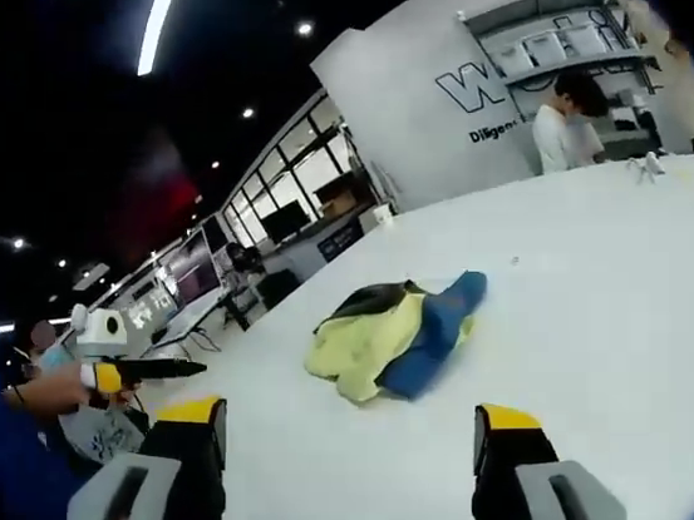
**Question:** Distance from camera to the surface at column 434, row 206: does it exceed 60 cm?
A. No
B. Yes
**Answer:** B

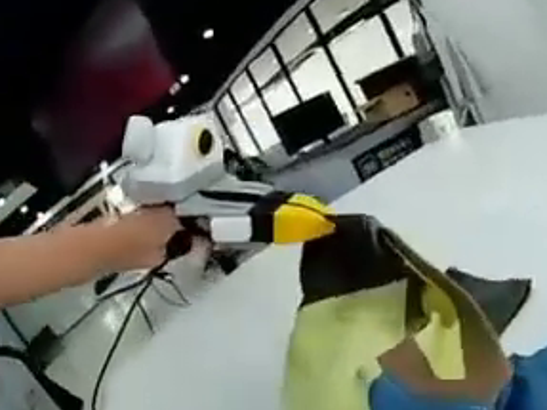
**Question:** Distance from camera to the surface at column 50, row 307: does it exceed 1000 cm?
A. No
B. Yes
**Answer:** A

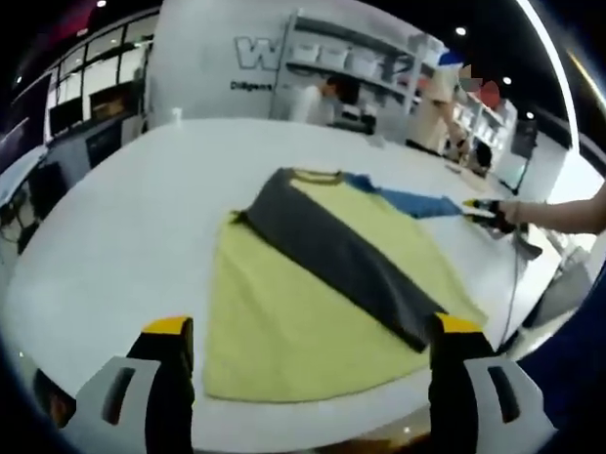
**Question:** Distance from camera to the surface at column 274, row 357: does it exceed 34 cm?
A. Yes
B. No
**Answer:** B

